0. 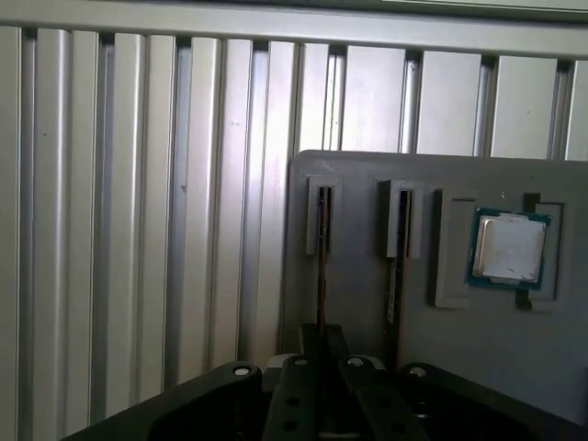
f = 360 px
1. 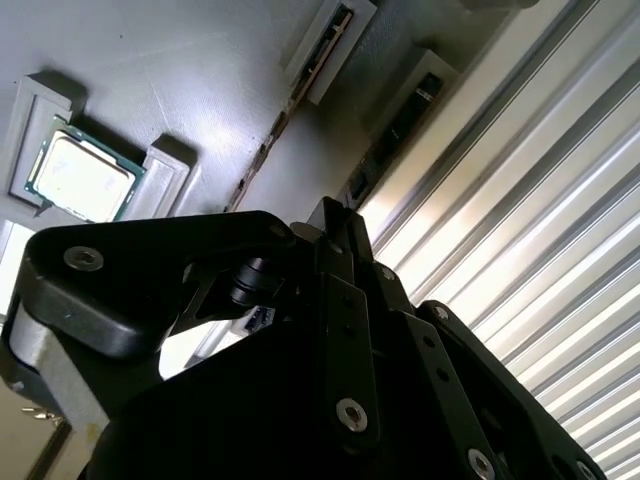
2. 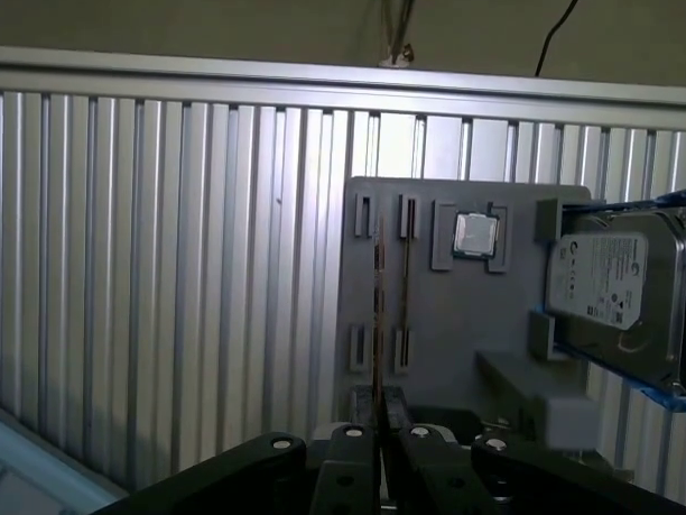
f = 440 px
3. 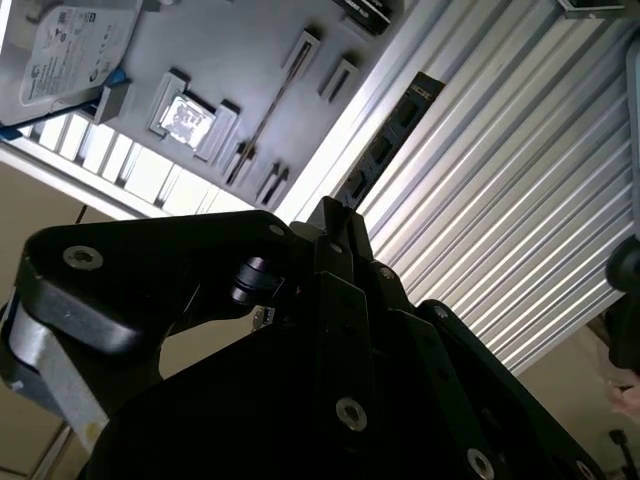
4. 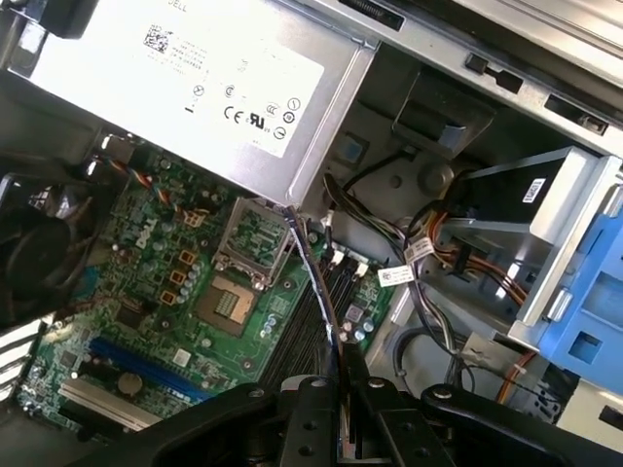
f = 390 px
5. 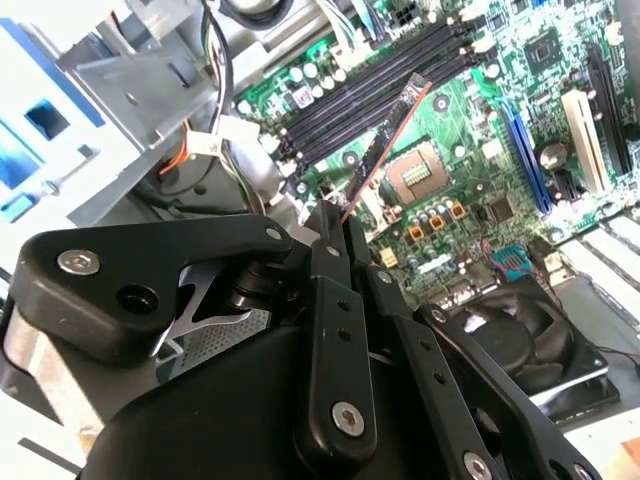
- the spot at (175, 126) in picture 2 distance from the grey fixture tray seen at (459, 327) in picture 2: 29 centimeters.
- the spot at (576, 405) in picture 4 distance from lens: 17 centimeters.
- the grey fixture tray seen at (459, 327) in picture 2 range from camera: 37 centimeters.
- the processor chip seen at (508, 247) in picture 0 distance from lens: 17 centimeters.
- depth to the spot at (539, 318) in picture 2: 35 centimeters.
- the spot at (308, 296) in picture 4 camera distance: 31 centimeters.
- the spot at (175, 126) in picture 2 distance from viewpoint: 37 centimeters.
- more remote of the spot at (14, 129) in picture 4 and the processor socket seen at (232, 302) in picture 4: The processor socket seen at (232, 302) in picture 4.
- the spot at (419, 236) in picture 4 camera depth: 28 centimeters.
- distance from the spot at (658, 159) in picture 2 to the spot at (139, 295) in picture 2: 46 centimeters.
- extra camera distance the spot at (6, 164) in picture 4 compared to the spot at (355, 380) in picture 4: 6 centimeters.
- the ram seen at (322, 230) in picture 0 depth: 18 centimeters.
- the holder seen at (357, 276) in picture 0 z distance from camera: 18 centimeters.
